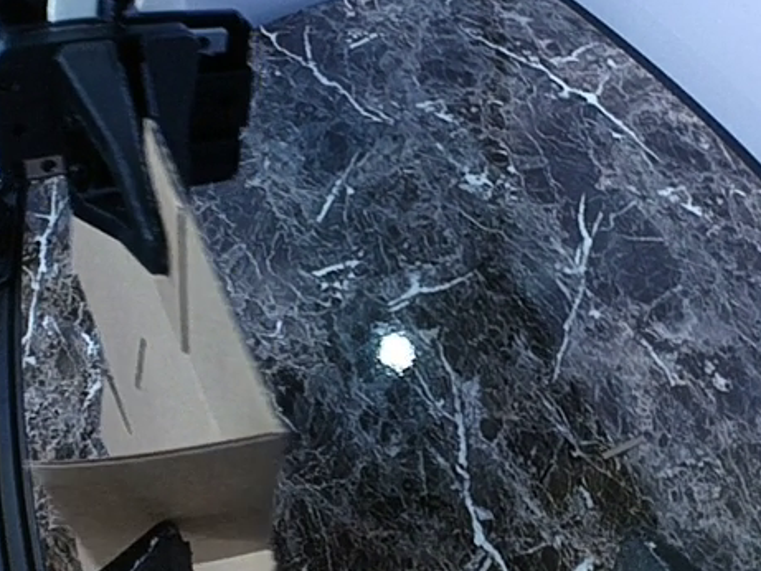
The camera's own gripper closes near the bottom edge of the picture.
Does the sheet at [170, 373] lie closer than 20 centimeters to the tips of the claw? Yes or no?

Yes

